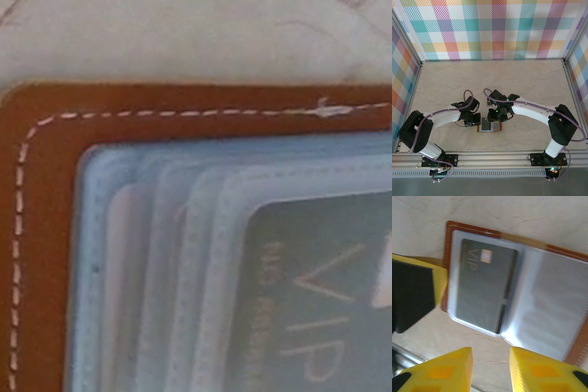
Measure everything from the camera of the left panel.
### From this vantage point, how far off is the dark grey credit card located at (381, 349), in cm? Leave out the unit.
10.2

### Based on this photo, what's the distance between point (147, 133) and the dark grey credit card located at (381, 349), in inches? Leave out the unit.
1.7

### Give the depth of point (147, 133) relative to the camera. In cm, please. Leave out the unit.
8.7

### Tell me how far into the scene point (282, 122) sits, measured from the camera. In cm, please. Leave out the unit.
9.8

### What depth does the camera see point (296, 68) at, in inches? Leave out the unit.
3.9

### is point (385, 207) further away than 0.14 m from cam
no

